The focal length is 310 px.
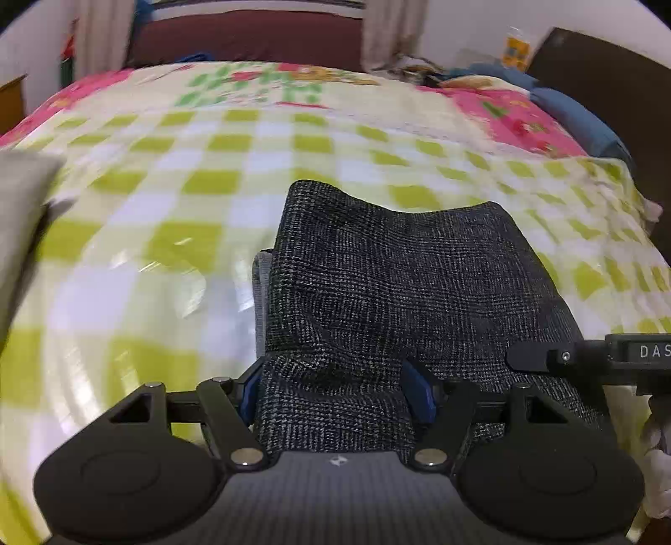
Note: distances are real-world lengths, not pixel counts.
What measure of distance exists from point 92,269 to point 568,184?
757 millimetres

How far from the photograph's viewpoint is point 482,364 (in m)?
0.163

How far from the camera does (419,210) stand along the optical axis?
1.013 ft

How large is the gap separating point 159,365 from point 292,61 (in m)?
2.045

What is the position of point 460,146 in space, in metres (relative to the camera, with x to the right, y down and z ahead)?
(0.242, -0.287, 0.540)

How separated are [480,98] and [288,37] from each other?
4.613ft

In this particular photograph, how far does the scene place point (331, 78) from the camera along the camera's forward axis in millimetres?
770

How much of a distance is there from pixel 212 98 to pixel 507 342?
24.52 inches

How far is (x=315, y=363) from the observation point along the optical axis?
134 mm

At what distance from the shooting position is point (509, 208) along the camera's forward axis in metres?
0.379

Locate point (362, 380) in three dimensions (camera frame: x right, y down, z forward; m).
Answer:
(0.012, 0.042, 0.145)

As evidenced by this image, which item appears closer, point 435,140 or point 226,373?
point 226,373

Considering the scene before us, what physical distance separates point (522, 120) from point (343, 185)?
682 millimetres

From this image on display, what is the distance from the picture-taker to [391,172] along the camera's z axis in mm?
369

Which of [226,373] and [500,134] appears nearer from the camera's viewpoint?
[226,373]

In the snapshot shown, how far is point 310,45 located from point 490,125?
1509 millimetres

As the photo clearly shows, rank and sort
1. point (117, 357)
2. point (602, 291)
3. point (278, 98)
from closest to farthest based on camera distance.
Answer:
point (117, 357) → point (602, 291) → point (278, 98)

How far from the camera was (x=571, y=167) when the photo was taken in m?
0.523

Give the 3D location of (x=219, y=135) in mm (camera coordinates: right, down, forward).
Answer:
(-161, -211, 365)

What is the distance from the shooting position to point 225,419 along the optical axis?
75 millimetres

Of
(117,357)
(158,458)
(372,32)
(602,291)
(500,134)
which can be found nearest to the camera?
(158,458)

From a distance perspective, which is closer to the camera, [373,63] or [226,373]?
[226,373]

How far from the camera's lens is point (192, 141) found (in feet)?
1.132
